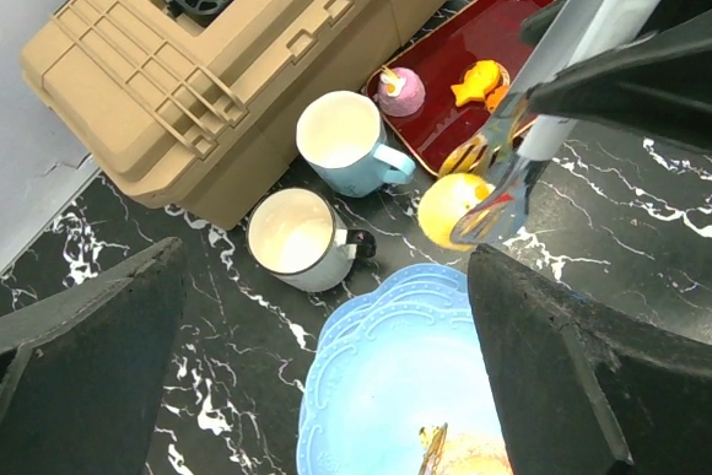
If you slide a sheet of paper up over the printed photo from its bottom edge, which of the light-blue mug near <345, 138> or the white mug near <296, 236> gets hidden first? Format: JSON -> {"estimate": "the white mug"}
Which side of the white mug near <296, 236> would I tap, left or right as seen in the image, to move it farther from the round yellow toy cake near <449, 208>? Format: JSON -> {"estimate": "right"}
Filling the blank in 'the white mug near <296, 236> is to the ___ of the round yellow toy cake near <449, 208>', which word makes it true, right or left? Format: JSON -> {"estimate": "left"}
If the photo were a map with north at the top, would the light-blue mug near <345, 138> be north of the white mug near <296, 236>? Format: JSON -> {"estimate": "yes"}
